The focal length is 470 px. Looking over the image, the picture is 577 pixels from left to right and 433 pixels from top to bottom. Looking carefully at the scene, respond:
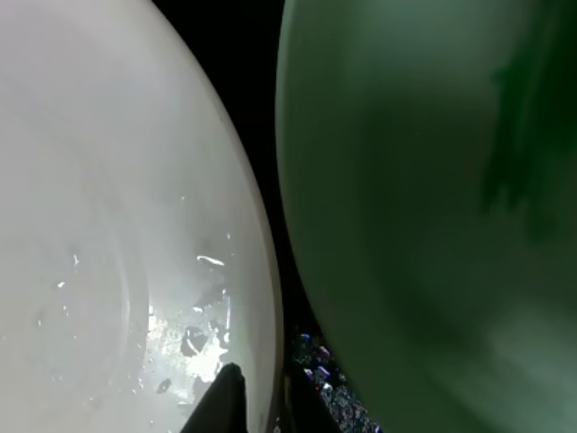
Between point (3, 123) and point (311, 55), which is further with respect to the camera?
point (3, 123)

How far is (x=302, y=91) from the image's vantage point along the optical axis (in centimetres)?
8.0

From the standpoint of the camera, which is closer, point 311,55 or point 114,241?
point 311,55

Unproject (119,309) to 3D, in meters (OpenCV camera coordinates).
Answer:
(-0.039, 0.021, 0.106)

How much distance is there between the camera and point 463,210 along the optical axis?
3.68 inches

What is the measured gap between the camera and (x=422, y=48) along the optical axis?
0.08 m

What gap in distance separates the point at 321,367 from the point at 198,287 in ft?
0.11

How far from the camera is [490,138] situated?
0.09 metres

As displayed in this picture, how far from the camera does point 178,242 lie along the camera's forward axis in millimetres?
100

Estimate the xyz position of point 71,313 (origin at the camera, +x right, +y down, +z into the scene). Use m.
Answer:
(-0.052, 0.023, 0.108)

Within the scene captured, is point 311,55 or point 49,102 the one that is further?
point 49,102

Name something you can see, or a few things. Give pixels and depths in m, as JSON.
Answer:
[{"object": "white plate", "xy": [15, 233], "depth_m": 0.107}]

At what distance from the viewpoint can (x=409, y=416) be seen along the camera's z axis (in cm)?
9.5

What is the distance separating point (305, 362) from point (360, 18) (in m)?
0.07

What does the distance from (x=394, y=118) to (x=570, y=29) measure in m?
0.03

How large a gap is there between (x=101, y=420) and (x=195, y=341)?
35mm

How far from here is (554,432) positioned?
9.7cm

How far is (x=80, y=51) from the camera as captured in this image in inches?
3.78
